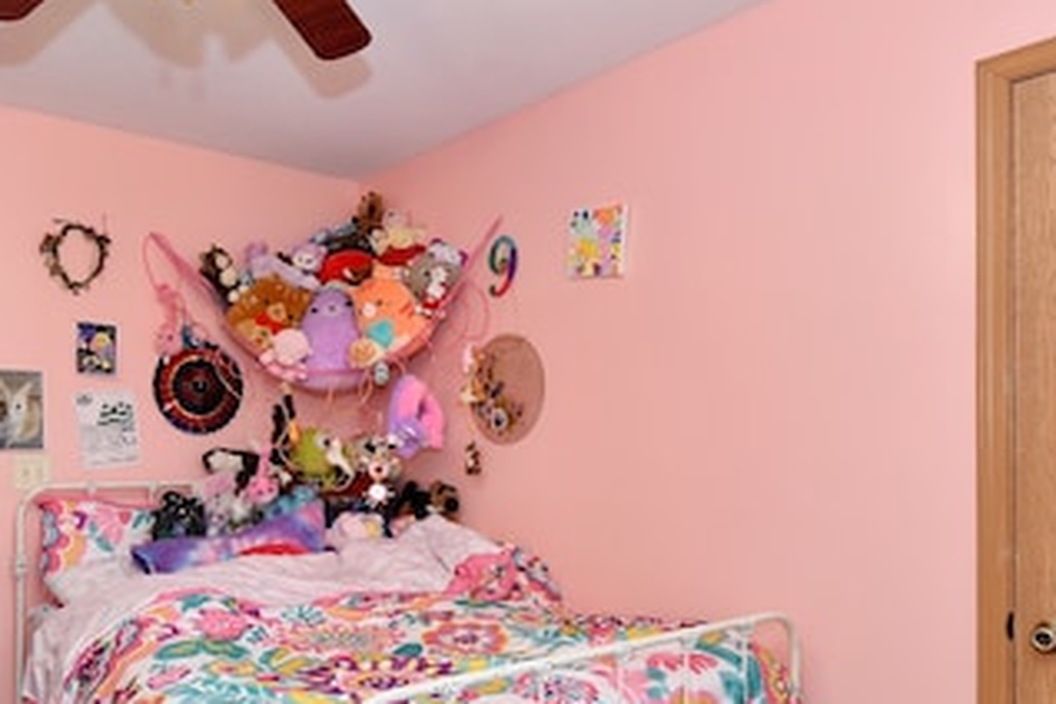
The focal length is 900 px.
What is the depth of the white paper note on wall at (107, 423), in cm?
341.6
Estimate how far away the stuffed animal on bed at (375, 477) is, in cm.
352.7
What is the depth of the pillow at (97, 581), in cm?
305.3
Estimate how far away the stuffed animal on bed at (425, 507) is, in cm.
353.4
